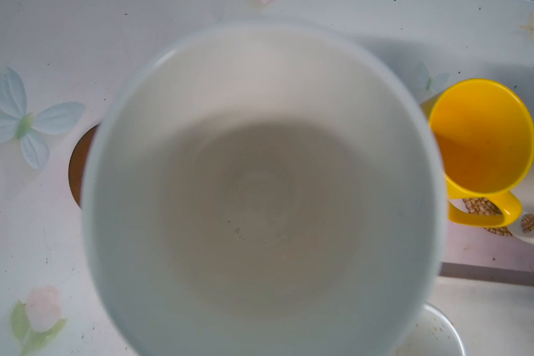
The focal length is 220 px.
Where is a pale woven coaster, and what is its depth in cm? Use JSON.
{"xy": [478, 205], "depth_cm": 25.5}
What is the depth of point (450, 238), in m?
0.258
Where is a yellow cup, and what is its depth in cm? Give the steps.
Pixel: (480, 121)
Endpoints: (468, 79), (505, 226)
Span in the image = sqrt((505 - 468)^2 + (226 - 79)^2) = 152 px
Physical span: about 11.5 cm
Distance = focal length * physical span / span in the image = 220 * 11.5 / 152 = 16.6 cm
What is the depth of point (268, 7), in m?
0.271
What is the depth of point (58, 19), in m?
0.261
